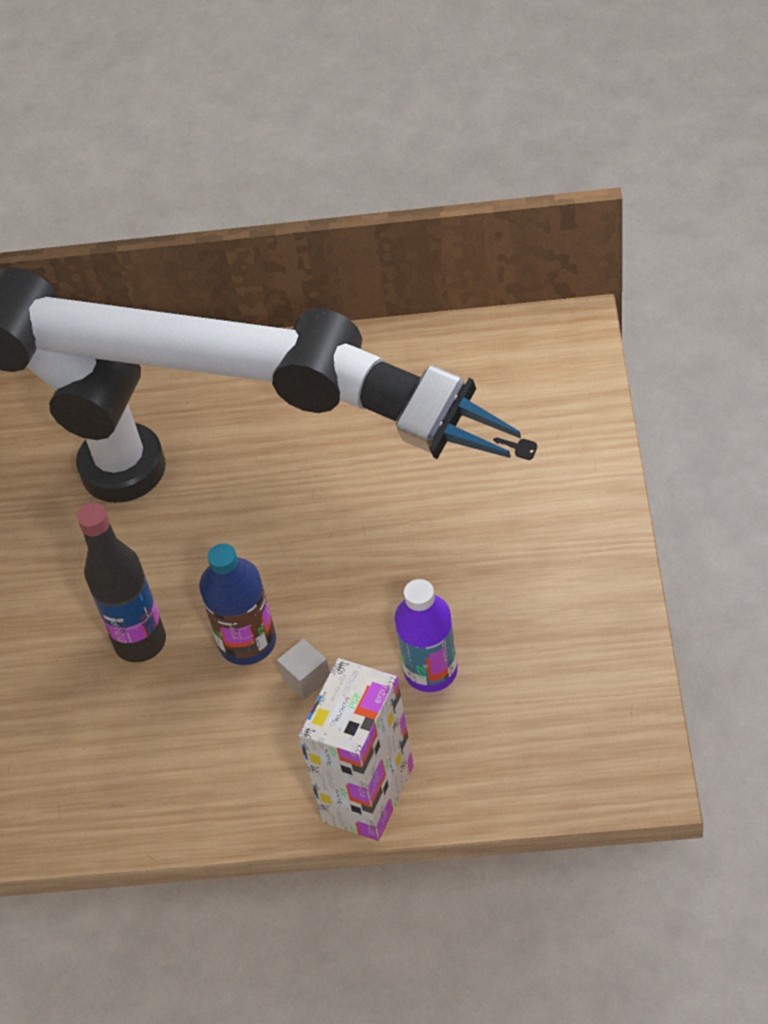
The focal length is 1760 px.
How long would a straight line from the cube near (304, 668) to the box near (357, 748) be? [metres] Return JSON. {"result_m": 0.24}
Please tell me the depth of the cube near (304, 668) as seen from the camera. [metres] Return JSON. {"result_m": 1.87}
camera to the box near (357, 748) distance pls
[metres] Return JSON. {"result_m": 1.65}
Estimate how far from the lens the bottle near (120, 589) is. [metres] Return JSON. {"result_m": 1.84}
Tell me the distance from the camera to pixel (205, 987). [metres] Return JSON. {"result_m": 2.40}
